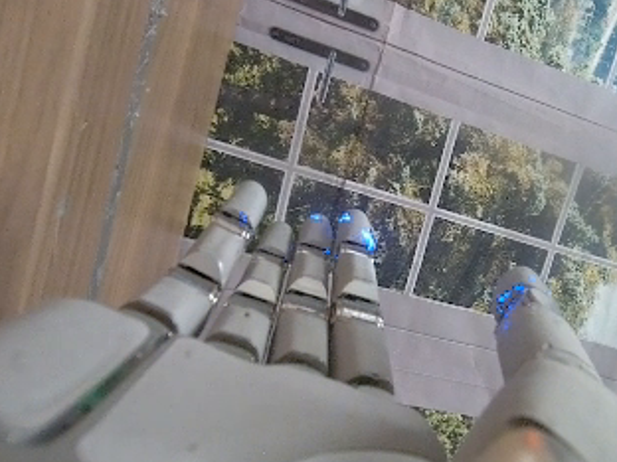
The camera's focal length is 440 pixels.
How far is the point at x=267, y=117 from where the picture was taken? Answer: I'd say 568 millimetres.
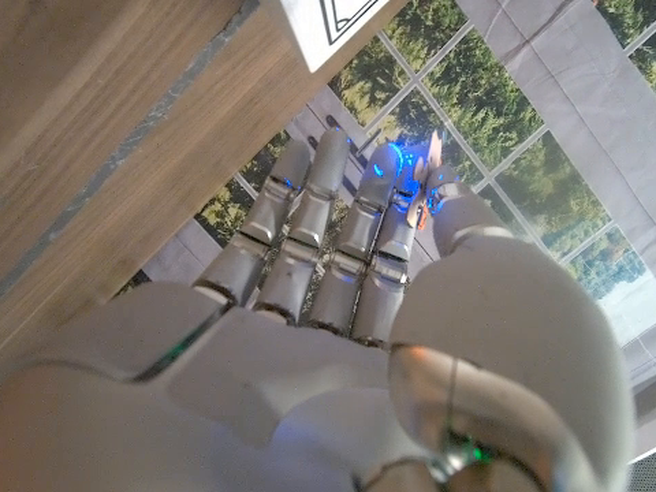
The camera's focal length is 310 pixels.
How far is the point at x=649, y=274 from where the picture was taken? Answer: I'd say 462 millimetres.
